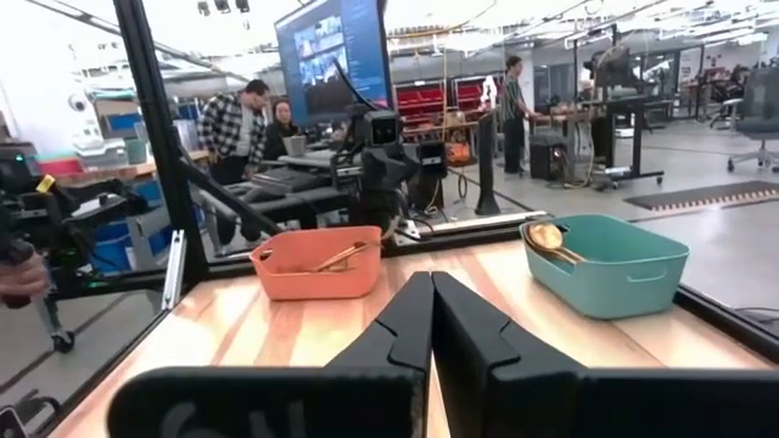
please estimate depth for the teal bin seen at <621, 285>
Approximately 45.6cm
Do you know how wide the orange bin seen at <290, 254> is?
Approximately 19.9cm
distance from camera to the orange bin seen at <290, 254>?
Approximately 73.7cm
